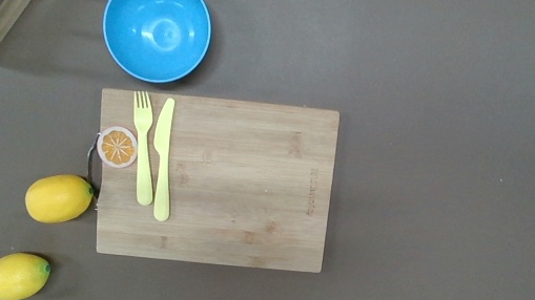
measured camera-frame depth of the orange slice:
56 cm
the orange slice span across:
6 cm
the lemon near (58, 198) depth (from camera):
54 cm
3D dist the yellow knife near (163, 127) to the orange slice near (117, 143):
7 cm
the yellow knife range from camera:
56 cm
